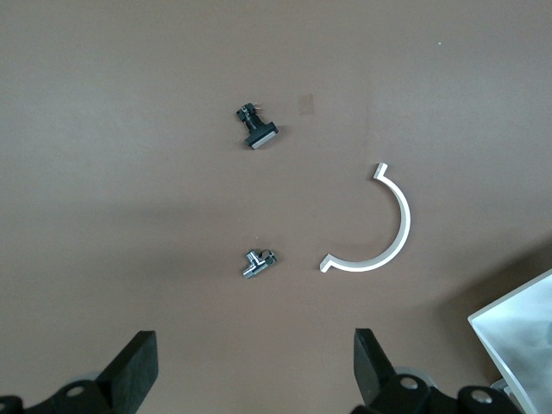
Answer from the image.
Pixel (193, 147) appears at a camera distance of 52.2 centimeters.
Pixel (111, 78) appears at a camera distance of 51.0 centimeters.
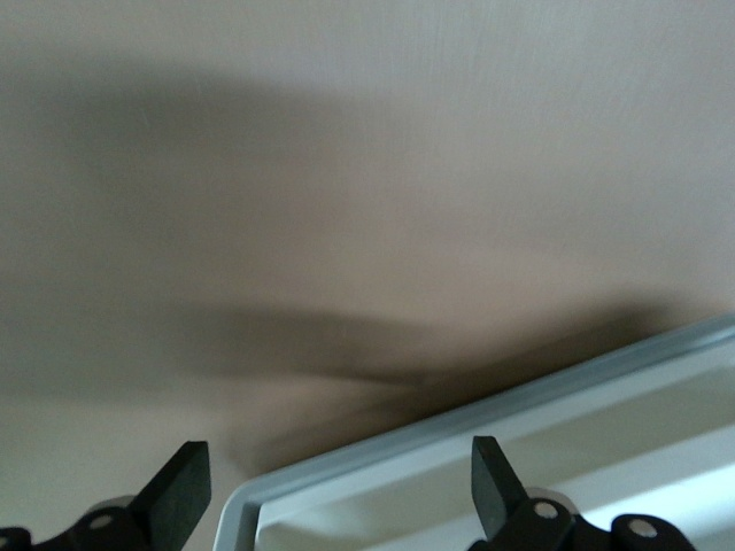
Pixel (159, 323) appears at a camera distance of 18.6 centimeters.
Pixel (665, 456) appears at a camera distance of 18.3 centimeters.
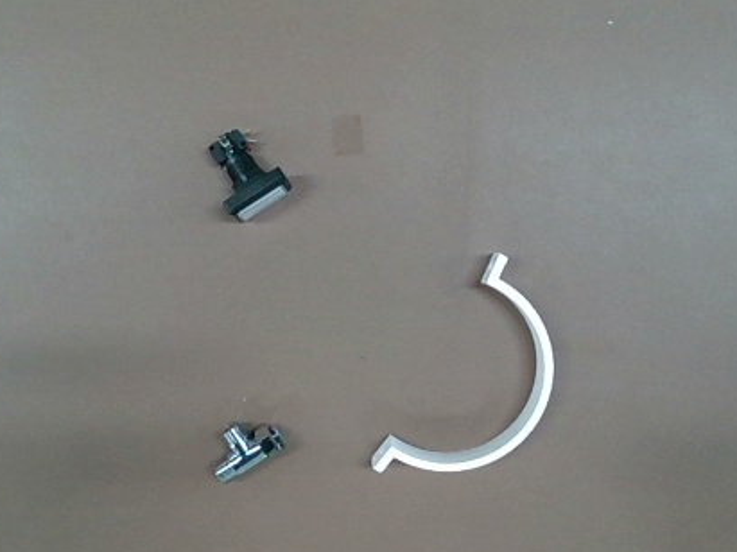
Pixel (404, 153) appears at a camera distance of 54.0 centimeters.
Pixel (241, 468) appears at a camera distance of 53.7 centimeters.
